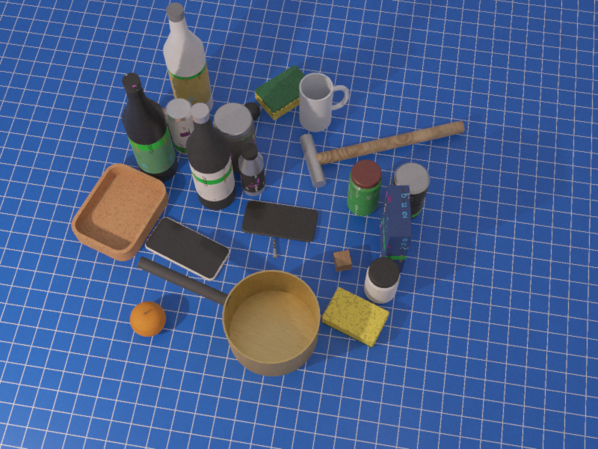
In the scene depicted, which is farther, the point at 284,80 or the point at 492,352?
the point at 284,80

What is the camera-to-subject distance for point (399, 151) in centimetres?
168.3

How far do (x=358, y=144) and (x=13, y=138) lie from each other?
704 millimetres

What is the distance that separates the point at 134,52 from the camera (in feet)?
5.86

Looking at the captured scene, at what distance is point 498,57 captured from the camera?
5.832 ft

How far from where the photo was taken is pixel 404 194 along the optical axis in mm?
1455

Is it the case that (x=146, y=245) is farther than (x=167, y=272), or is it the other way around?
(x=146, y=245)

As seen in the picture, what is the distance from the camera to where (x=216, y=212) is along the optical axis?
162.8 cm

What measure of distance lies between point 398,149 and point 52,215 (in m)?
0.70

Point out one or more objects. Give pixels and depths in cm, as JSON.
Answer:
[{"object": "bottle", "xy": [186, 60], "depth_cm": 154.2}]

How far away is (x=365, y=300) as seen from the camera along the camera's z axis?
1519 millimetres

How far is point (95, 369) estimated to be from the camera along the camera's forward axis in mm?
1499

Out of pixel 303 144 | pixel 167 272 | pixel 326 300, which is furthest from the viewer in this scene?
pixel 303 144

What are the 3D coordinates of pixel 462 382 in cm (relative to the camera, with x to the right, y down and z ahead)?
(29.2, 28.1, 148.6)

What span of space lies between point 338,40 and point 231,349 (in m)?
0.72

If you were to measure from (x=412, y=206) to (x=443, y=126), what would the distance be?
217mm

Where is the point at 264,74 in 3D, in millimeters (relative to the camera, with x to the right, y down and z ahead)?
(-72, -317, 1762)

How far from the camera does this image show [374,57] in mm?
1778
